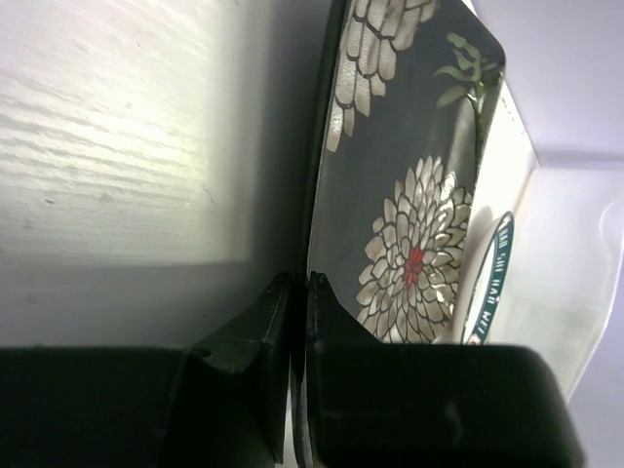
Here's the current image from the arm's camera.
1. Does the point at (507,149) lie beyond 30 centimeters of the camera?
Yep.
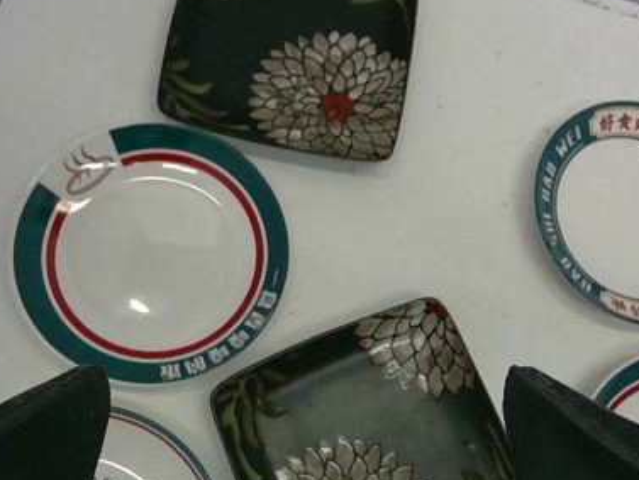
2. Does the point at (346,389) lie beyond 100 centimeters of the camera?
Nope.
